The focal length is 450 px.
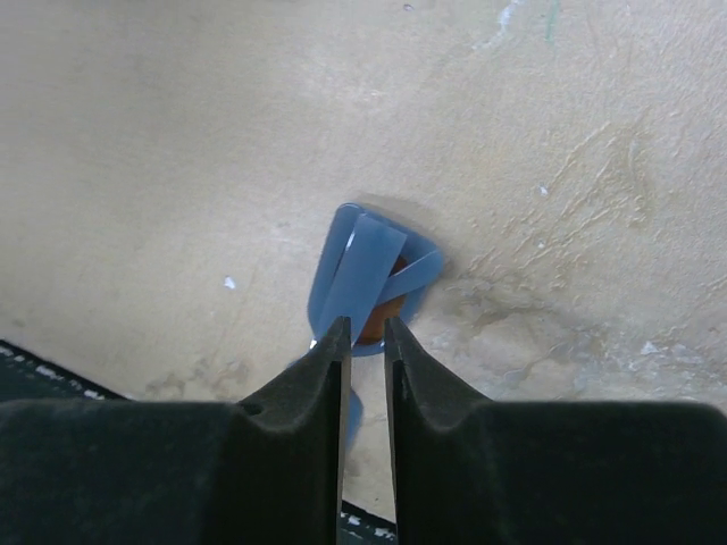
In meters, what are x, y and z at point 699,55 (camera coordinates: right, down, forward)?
(0.099, -0.068, 0.133)

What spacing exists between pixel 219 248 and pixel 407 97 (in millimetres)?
109

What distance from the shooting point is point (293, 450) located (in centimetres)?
4.7

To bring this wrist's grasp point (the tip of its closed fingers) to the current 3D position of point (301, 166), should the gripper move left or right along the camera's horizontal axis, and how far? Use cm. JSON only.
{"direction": "left", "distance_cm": 2.8}

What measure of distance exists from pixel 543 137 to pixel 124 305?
0.221 metres

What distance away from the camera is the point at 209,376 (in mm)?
235

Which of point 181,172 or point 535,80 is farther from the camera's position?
point 181,172

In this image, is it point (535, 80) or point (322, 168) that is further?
point (322, 168)

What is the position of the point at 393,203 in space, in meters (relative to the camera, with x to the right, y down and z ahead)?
(0.009, -0.029, 0.177)

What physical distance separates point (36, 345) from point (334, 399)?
0.276 m

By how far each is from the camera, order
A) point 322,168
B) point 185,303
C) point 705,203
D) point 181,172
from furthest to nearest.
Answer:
point 185,303 > point 181,172 > point 322,168 > point 705,203

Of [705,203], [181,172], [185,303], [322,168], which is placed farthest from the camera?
[185,303]

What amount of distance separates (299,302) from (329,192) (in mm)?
53

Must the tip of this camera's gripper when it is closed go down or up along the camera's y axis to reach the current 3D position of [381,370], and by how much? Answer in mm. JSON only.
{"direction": "down", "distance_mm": 26}

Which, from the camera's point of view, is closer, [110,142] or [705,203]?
[705,203]

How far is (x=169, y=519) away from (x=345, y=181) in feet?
0.527

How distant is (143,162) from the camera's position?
209mm

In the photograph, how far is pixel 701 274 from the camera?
15.0 centimetres

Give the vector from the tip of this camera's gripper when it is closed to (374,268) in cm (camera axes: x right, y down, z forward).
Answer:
(0.2, -2.0, 1.8)

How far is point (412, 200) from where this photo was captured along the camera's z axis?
0.174 metres

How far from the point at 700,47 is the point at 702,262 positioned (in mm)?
68

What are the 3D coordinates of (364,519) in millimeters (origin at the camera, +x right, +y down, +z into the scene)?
(-4, 125, 229)

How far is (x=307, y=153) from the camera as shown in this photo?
18.2cm

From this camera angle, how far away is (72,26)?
19.9 cm

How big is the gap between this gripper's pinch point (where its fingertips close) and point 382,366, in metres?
0.056

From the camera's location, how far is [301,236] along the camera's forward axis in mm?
194

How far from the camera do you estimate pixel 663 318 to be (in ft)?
0.517
